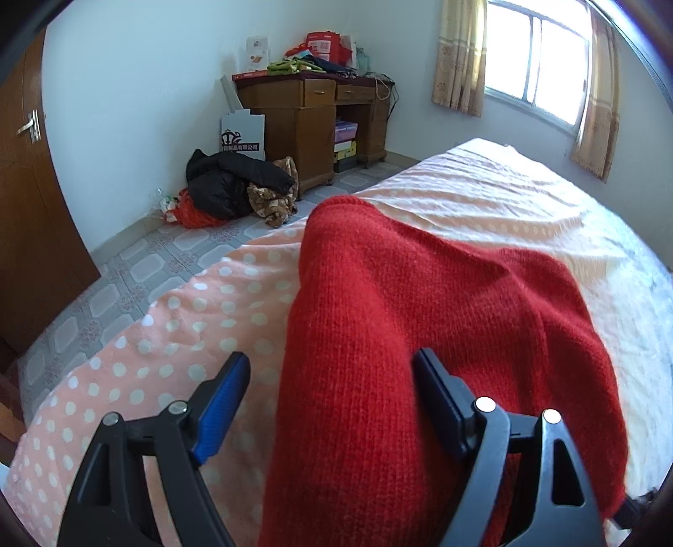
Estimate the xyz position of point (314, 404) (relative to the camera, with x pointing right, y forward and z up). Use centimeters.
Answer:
(-0.4, 7.0, -3.5)

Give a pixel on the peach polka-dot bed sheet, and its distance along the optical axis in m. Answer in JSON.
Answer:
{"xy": [177, 337], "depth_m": 0.131}

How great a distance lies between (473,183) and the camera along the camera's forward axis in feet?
1.141

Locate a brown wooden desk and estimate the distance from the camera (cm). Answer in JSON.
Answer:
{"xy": [311, 118], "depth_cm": 120.8}

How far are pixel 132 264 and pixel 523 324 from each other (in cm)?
146.6

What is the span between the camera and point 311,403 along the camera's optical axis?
7.1cm

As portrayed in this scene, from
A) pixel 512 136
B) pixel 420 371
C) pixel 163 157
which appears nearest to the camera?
pixel 420 371

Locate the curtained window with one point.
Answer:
(534,63)

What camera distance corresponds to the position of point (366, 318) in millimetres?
95

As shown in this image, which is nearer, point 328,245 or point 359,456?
point 359,456

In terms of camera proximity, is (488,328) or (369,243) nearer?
(488,328)

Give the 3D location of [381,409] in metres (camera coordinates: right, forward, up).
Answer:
(0.016, 0.069, -0.037)

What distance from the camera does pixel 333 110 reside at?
4.201 feet

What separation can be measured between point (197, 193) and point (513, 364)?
1440 mm

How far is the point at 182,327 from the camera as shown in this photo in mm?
136

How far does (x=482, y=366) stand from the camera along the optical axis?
0.096 meters

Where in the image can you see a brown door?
(25,202)

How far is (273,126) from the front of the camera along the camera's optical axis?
4.161ft

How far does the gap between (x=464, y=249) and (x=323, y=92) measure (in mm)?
1459

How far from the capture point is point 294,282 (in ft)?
0.562

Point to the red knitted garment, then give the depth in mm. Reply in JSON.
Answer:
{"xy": [420, 342], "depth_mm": 107}

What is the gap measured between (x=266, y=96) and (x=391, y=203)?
1401 millimetres
